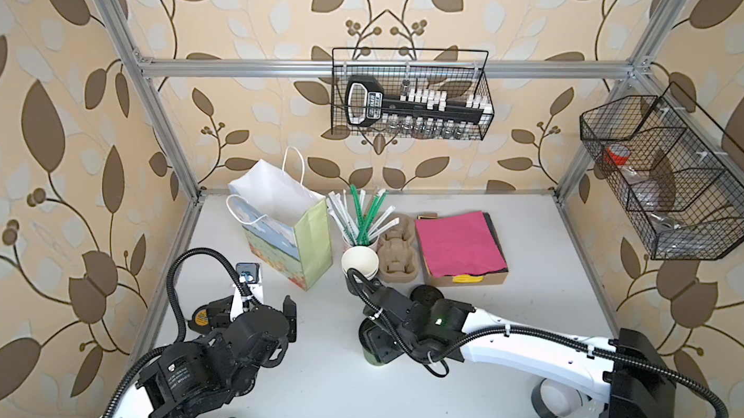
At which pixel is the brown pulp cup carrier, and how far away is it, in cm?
(398, 254), 101.6 cm
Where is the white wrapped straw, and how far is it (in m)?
(336, 204), 0.954 m
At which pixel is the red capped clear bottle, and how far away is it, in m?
(615, 153), 0.880 m
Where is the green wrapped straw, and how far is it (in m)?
(363, 224), 0.982 m
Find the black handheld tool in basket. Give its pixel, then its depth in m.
(365, 104), 0.860 m
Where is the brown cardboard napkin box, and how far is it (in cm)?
(490, 277), 99.3 cm
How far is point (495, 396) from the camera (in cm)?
85.5
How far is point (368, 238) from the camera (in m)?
1.012
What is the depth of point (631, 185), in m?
0.713
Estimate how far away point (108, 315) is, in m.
0.861
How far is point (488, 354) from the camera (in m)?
0.516
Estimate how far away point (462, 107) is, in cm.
84.0
